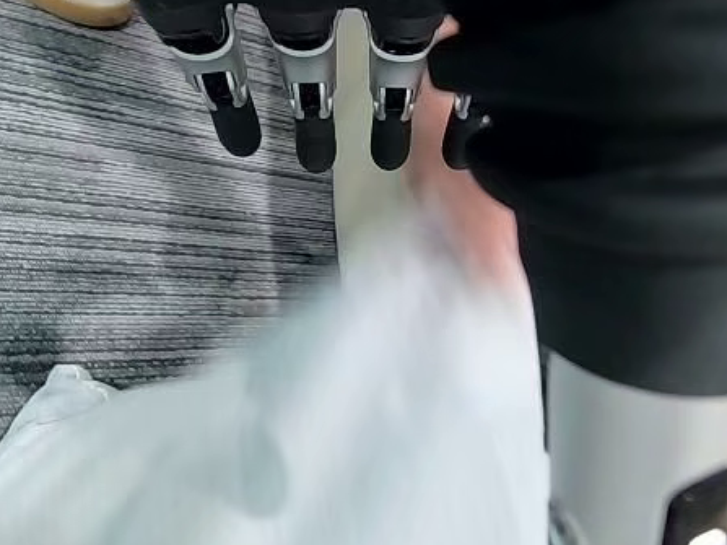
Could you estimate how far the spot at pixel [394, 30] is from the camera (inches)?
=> I'd say 5.6 in.
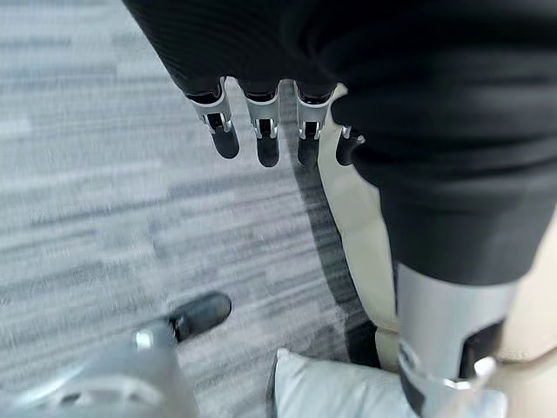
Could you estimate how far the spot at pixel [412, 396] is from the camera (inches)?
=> I'd say 3.0 in.
